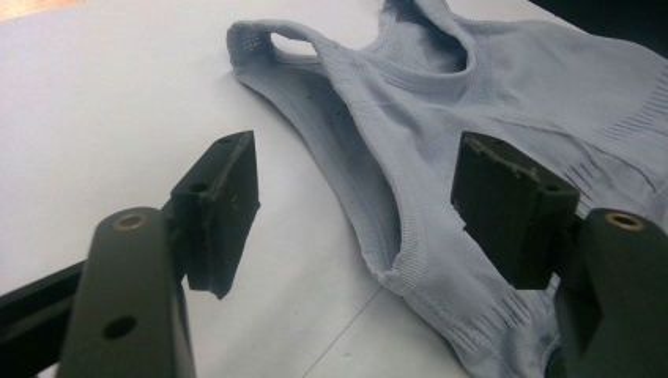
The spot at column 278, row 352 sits 150 millimetres from the camera.
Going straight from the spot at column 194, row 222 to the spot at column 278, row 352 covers 97 millimetres.
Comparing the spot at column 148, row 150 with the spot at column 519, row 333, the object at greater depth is the spot at column 148, row 150.
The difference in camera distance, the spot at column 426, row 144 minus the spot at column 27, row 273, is 75 millimetres.
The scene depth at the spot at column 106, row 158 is 187 millimetres.
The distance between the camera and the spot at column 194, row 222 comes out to 77 millimetres.
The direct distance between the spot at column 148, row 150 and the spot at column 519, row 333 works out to 217 millimetres.
